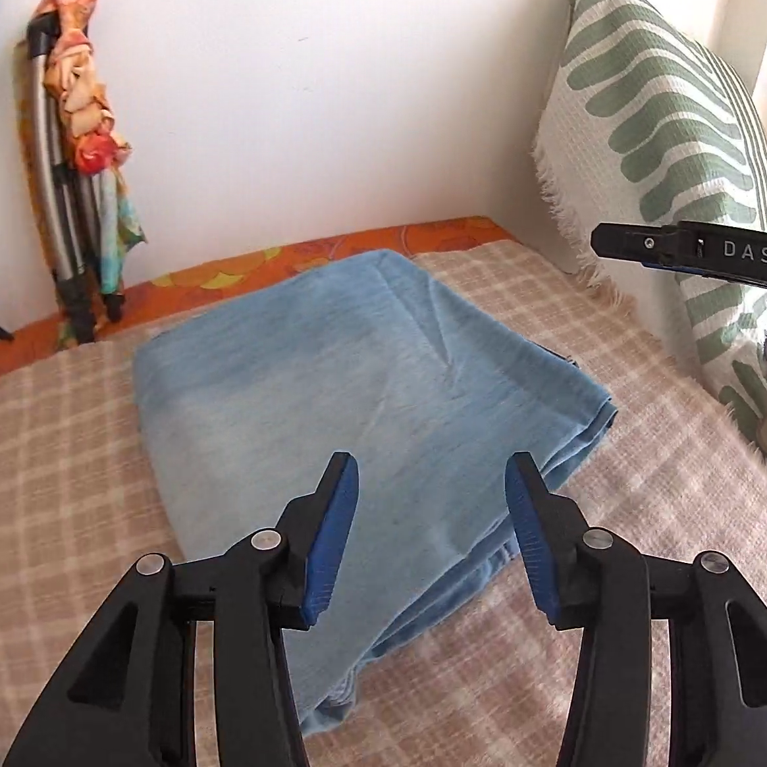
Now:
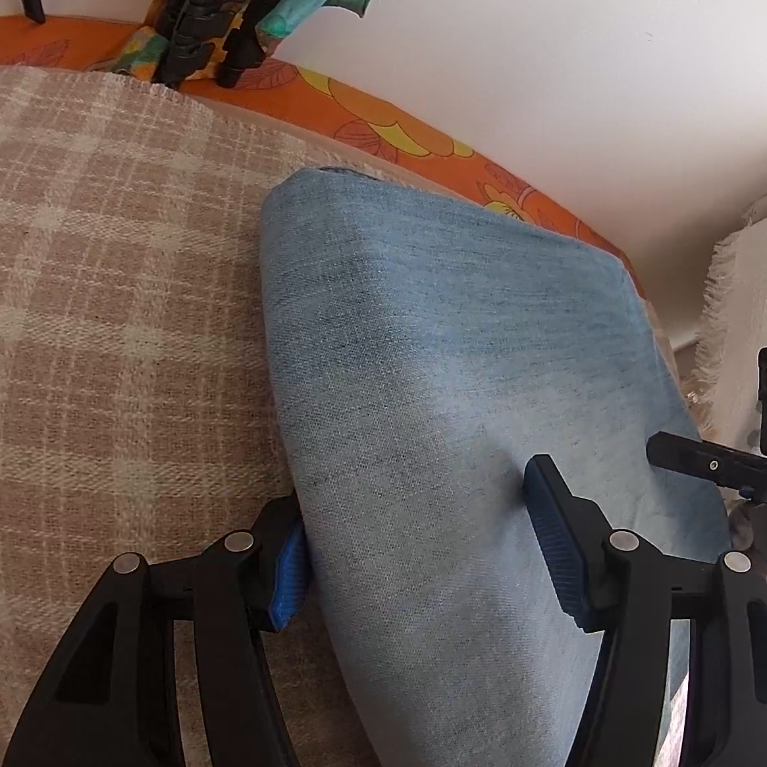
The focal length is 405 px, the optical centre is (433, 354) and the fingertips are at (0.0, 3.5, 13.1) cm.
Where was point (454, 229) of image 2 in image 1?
[220, 321]
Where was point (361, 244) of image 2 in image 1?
[157, 366]
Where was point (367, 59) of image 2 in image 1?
[178, 251]
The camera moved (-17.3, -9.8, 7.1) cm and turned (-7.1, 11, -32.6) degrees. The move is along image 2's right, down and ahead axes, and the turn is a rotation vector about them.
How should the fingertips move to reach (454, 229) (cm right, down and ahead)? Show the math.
Same point in image 1: (220, 321)
Lens distortion: too large to triangulate
Depth by eye ≈ 14.5 cm
Right of the camera = (x − centre x) × depth / focal length = (454 − 433) × 14.5 / 405 = 0.8 cm
Down from the camera = (y − centre y) × depth / focal length = (229 − 354) × 14.5 / 405 = -4.5 cm
From the fingertips = (right, down, depth) − fingertips = (0.8, -4.5, 14.5) − (0.0, 3.5, 13.1) = (0.8, -8.0, 1.4) cm
Would closing now pinch that exact spot? no
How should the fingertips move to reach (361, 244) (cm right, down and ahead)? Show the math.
Same point in image 1: (157, 366)
Lens distortion: too large to triangulate
Depth by eye ≈ 11.2 cm
Right of the camera = (x − centre x) × depth / focal length = (361 − 433) × 11.2 / 405 = -2.0 cm
Down from the camera = (y − centre y) × depth / focal length = (244 − 354) × 11.2 / 405 = -3.0 cm
From the fingertips = (right, down, depth) − fingertips = (-2.0, -3.0, 11.2) − (0.0, 3.5, 13.1) = (-2.0, -6.5, -1.9) cm
Would closing now pinch that exact spot? no
